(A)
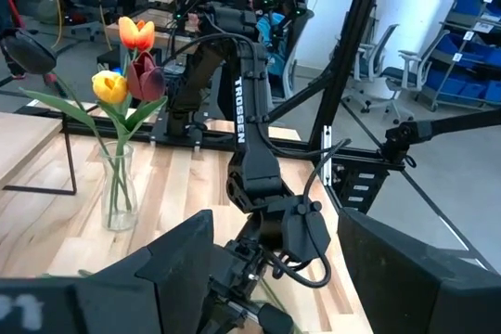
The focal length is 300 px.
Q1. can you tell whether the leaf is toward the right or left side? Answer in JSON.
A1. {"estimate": "left"}

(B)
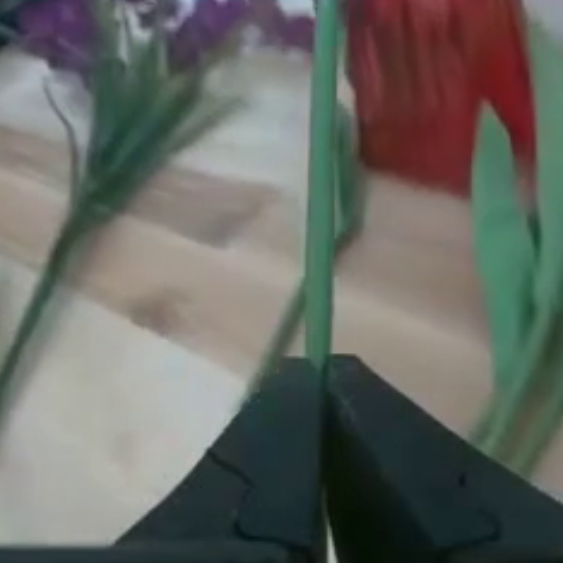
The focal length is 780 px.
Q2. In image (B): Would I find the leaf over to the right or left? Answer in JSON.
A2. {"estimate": "right"}

